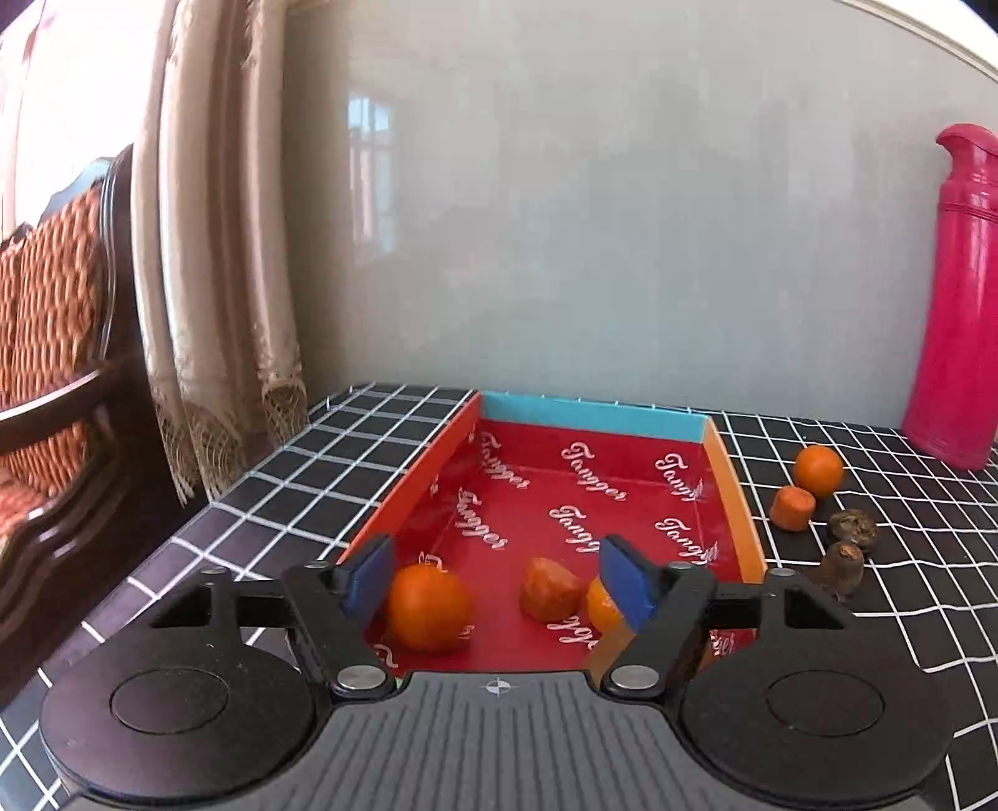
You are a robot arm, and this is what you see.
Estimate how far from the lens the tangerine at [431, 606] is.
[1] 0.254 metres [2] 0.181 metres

2

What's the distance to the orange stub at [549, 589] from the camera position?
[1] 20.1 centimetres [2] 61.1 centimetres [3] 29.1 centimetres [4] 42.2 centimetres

1

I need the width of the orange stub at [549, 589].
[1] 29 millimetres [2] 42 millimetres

1

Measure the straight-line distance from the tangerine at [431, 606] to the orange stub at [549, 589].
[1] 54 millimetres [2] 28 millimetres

1

